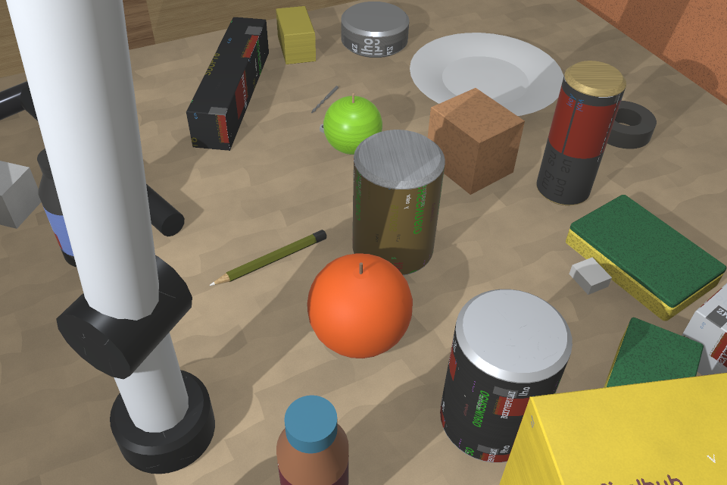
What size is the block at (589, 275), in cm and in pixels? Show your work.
Real span ≈ 3.0 cm
Edge pixels: (578, 263), (602, 289)
Apparent span = √((602 − 578)² + (289 − 263)²) = 35 px
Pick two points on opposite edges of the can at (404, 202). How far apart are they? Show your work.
Real span ≈ 7.1 cm
Edge pixels: (353, 196), (439, 207)
Apparent span = √((439 − 353)² + (207 − 196)²) = 87 px
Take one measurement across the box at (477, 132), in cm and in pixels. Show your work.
Real span ≈ 9.4 cm
Edge pixels: (460, 94), (498, 179)
Apparent span = √((498 − 460)² + (179 − 94)²) = 93 px
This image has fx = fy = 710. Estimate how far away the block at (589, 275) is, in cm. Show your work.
Depth = focal length × real span ÷ apparent span = 710 × 3.0 ÷ 35 = 60.9 cm
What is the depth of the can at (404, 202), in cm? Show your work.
Depth = focal length × real span ÷ apparent span = 710 × 7.1 ÷ 87 = 57.9 cm
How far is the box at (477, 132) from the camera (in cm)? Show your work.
Depth = focal length × real span ÷ apparent span = 710 × 9.4 ÷ 93 = 71.8 cm
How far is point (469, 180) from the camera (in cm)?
69.5
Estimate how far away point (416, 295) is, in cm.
61.2
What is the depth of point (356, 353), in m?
0.532
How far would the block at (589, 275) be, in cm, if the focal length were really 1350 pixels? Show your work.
Depth = focal length × real span ÷ apparent span = 1350 × 3.0 ÷ 35 = 115.7 cm
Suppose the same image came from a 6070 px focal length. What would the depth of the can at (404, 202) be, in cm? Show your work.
Depth = focal length × real span ÷ apparent span = 6070 × 7.1 ÷ 87 = 495.4 cm
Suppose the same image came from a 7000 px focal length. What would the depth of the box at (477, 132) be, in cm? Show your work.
Depth = focal length × real span ÷ apparent span = 7000 × 9.4 ÷ 93 = 707.5 cm
